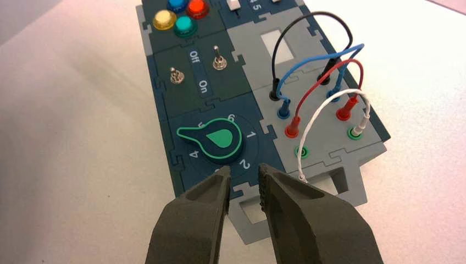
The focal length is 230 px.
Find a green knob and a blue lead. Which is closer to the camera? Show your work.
Green knob: pixel (217, 139), depth ~ 21.9 cm
Blue lead: pixel (319, 58), depth ~ 16.3 cm
Comparison: 16.3 < 21.9
Answer: blue lead
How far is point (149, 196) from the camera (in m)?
0.316
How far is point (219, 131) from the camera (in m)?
0.222
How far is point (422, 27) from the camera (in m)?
0.360
